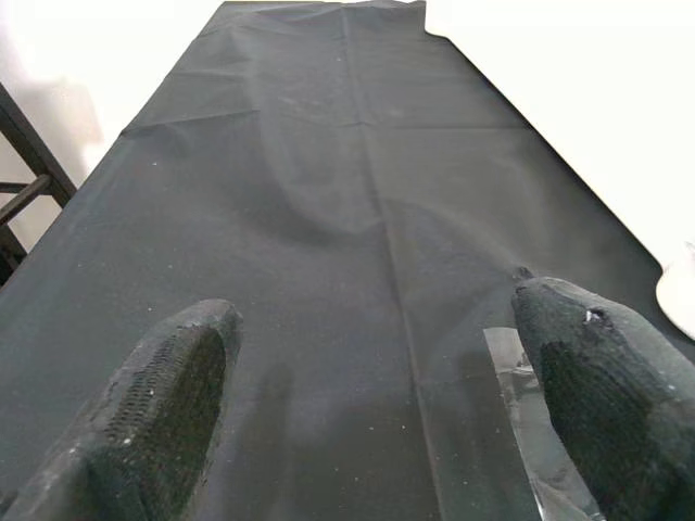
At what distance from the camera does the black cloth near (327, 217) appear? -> 26.3 cm
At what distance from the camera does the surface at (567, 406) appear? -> 8.0 cm
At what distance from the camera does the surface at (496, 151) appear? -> 31.8 cm
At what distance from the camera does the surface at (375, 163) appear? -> 30.7 cm
